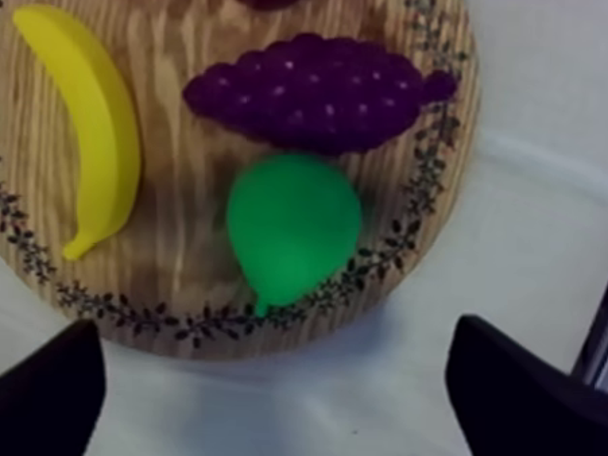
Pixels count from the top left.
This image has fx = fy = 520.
1. Any idea how wide the pear at pixel (290, 225) is?
I'd say 6.9 cm.
2. Tell me how far into the scene the banana at pixel (93, 132) sits, measured from the camera.
About 26.7 cm.
3. whats closer to the camera the grapes at pixel (309, 91) or the board at pixel (163, 188)
The grapes is the nearer one.
4. Guess how far the pear at pixel (290, 225) is from the lens.
The depth is 25.6 cm.
